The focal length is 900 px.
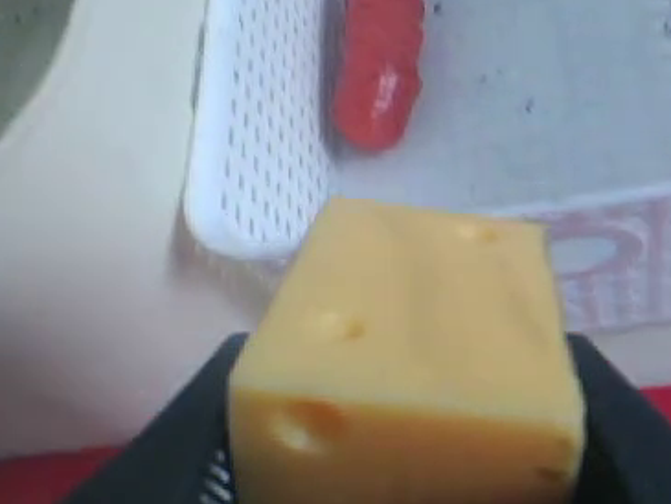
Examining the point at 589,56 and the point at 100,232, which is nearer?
the point at 100,232

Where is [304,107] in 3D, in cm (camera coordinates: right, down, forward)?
(-1.1, -4.8, 30.2)

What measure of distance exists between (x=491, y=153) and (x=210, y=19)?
10.4 cm

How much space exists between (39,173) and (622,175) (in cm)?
17.5

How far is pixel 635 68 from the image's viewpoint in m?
0.292

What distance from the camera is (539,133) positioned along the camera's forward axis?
0.294 meters

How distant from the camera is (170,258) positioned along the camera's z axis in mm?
233

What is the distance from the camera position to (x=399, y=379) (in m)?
0.086

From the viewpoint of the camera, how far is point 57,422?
0.269 metres

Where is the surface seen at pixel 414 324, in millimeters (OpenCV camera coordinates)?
(8, 7, 95)

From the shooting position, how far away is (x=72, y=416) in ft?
0.868

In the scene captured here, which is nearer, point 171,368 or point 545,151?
point 171,368

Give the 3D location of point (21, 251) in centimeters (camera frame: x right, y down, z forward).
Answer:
(-6.4, -0.1, 19.4)

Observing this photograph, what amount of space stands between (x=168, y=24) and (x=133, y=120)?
0.108 feet

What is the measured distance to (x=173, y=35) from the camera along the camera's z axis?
0.233 metres

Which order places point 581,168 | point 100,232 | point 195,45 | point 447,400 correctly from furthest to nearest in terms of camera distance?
point 581,168, point 195,45, point 100,232, point 447,400

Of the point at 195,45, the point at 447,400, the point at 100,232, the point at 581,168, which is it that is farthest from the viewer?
the point at 581,168

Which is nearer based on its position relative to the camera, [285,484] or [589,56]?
[285,484]

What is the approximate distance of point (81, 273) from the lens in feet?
0.689

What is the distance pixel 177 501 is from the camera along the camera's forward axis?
81 millimetres

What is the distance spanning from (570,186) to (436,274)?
0.191 meters

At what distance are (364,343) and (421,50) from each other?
250mm

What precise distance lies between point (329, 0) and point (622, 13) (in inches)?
4.42
